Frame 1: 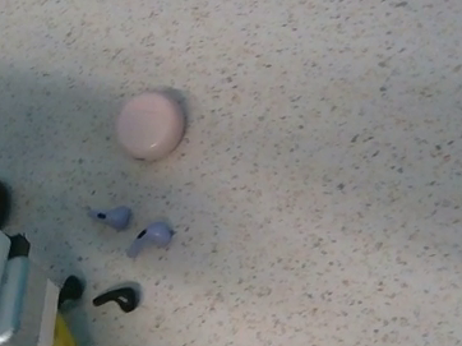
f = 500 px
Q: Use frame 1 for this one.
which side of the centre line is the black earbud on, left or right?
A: Left.
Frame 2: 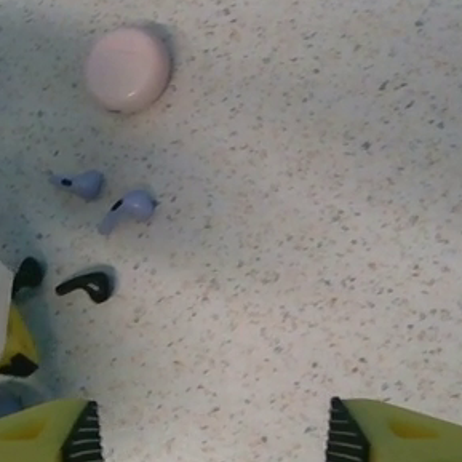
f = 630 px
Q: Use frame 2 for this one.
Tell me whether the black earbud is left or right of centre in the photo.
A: Left.
